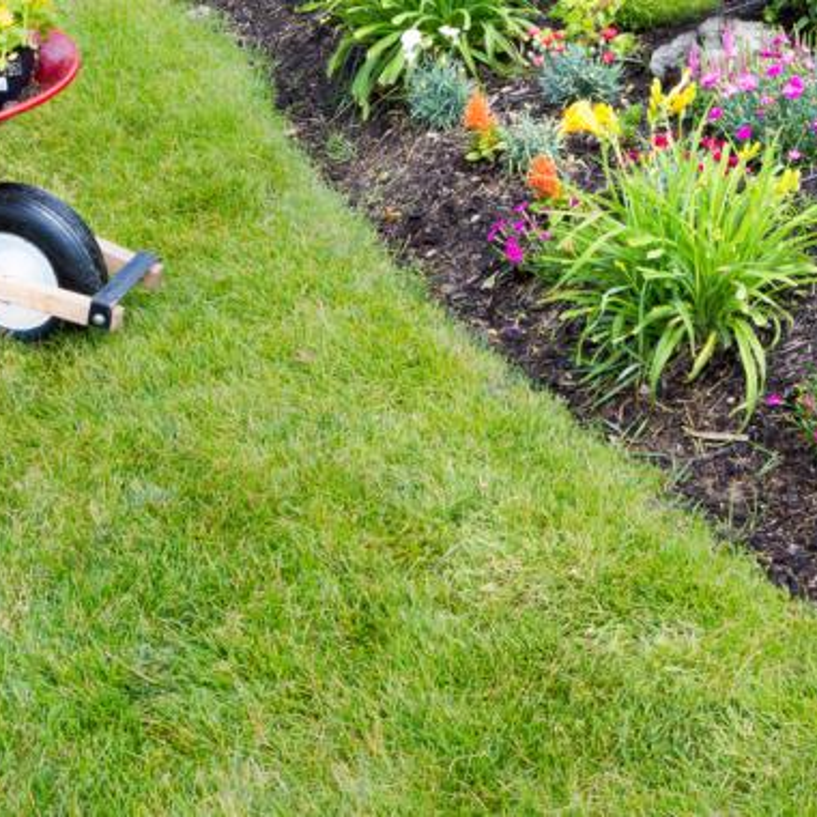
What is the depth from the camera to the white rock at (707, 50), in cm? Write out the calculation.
Edges: (656, 48), (775, 44)
Physical size across the line of sight ≈ 35.8 cm
Size in pixels = √((775 - 656)² + (48 - 44)²) = 119 px
Focal length ≈ 1500 px
Distance = focal length × physical size / size in pixels = 1500 × 35.8 / 119 = 451.3 cm
